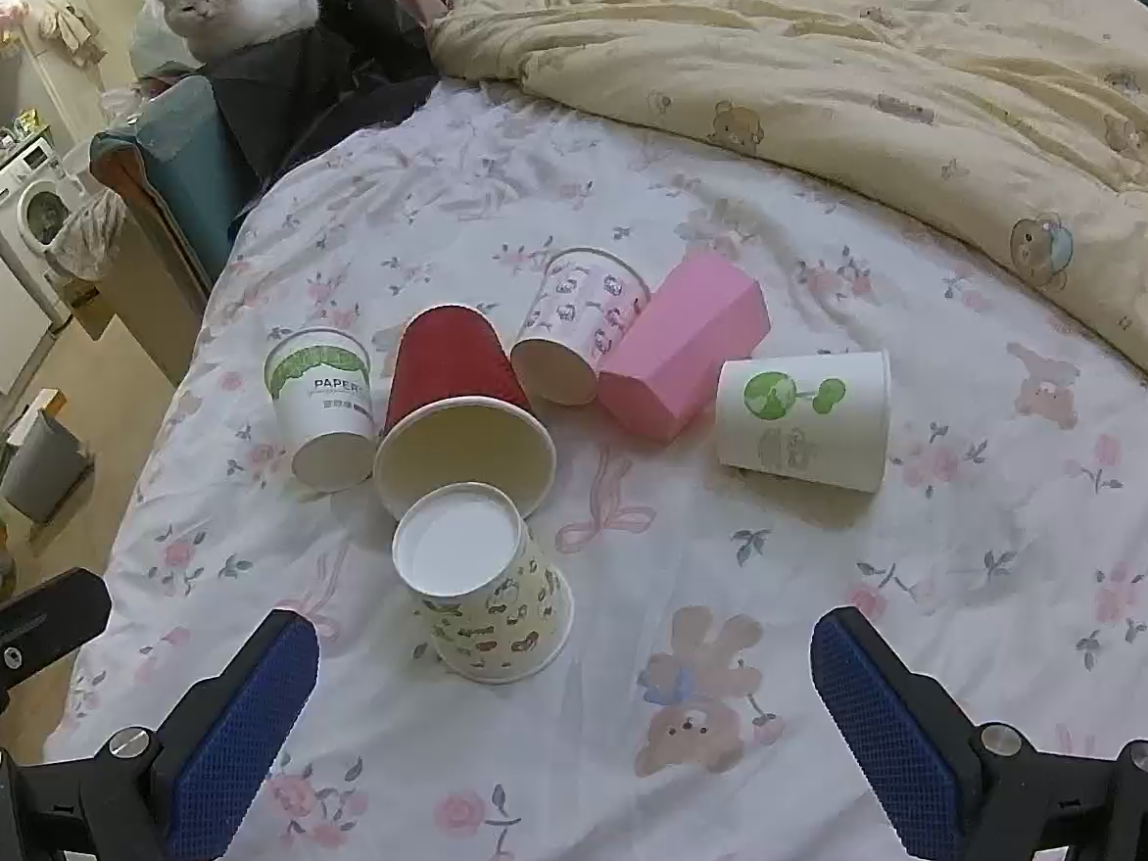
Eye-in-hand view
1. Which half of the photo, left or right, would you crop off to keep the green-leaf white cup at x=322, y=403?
right
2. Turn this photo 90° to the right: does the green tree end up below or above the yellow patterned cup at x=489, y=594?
below
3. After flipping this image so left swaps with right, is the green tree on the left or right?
left
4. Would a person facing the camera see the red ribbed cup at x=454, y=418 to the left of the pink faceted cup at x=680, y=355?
no
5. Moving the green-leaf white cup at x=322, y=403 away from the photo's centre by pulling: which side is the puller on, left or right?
left
